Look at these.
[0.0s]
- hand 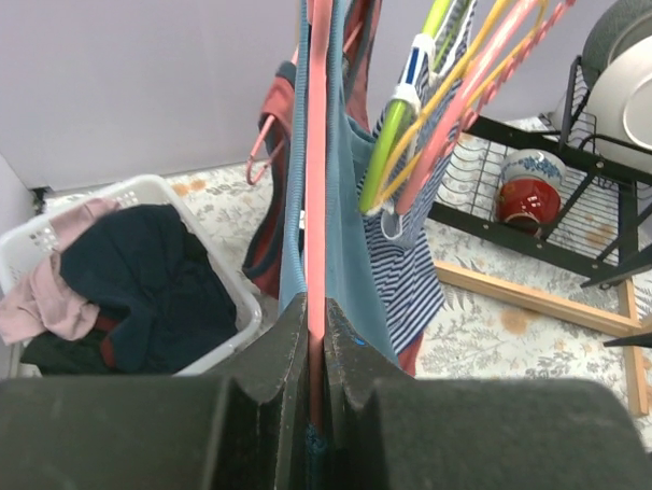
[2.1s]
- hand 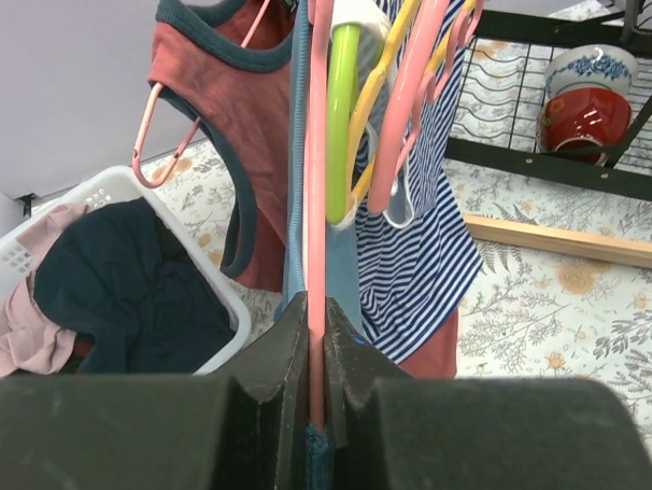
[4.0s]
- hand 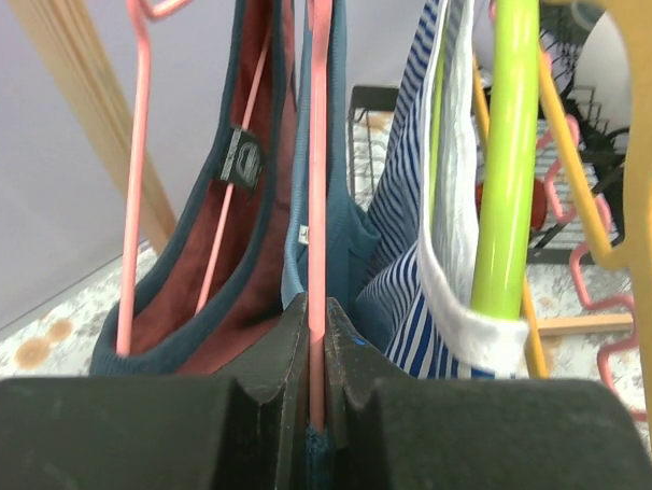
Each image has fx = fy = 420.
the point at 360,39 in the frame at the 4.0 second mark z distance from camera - 0.646 m
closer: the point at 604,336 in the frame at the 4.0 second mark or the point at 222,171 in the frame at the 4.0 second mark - the point at 222,171 in the frame at the 4.0 second mark
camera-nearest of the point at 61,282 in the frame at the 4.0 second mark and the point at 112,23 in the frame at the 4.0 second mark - the point at 112,23 in the frame at the 4.0 second mark
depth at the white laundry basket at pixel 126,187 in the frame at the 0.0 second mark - 0.677 m
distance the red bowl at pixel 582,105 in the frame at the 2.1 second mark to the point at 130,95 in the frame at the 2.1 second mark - 0.654 m
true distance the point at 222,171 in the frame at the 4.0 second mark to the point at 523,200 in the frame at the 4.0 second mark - 0.174 m
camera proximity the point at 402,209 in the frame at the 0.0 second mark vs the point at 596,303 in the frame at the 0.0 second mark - the point at 402,209 in the frame at the 0.0 second mark
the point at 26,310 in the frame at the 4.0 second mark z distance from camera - 0.554 m
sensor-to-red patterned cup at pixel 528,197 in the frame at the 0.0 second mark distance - 0.728 m
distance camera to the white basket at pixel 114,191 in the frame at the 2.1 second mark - 0.607 m
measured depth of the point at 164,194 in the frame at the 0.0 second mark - 0.681 m
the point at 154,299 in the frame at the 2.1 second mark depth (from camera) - 0.529 m
